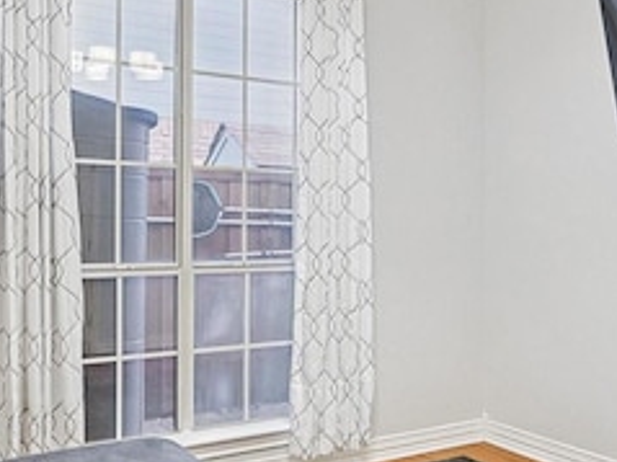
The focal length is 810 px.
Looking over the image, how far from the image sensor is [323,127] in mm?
4027

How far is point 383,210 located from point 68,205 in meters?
1.54

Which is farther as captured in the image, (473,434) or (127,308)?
(473,434)

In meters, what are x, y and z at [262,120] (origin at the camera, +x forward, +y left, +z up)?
(4.11, 0.20, 0.54)

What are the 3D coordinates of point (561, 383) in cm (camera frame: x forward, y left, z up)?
(399, -129, -78)

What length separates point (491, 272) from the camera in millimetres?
4504

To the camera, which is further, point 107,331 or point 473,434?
point 473,434

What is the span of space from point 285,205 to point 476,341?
4.45 ft

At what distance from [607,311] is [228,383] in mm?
1857

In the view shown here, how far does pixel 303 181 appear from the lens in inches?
158

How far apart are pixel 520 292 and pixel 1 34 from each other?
268 centimetres

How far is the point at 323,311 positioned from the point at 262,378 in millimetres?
472

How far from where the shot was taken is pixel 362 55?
412cm

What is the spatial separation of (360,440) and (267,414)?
479mm

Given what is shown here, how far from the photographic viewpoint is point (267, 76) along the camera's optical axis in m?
4.12

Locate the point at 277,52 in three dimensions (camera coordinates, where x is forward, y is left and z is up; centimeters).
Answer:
(415, 13, 88)

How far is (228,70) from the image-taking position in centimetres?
403

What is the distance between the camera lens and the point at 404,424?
4337 mm

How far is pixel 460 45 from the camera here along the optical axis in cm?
448

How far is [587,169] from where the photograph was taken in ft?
12.5
